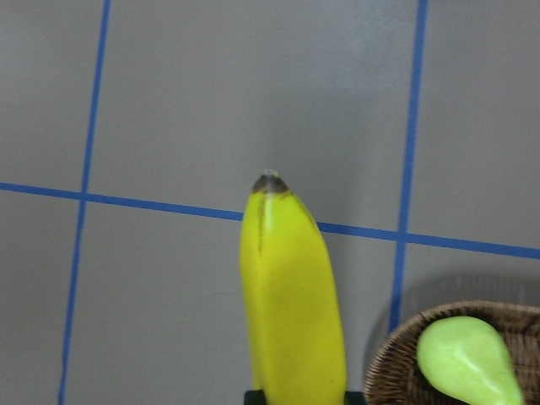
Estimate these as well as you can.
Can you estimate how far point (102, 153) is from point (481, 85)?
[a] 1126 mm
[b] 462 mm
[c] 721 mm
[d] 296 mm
b
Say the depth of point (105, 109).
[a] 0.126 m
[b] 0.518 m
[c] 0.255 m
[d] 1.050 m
b
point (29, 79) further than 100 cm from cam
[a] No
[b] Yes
a
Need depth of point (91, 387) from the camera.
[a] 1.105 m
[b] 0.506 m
b
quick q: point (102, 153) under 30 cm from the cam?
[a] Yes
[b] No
b
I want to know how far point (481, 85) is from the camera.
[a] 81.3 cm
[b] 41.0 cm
b
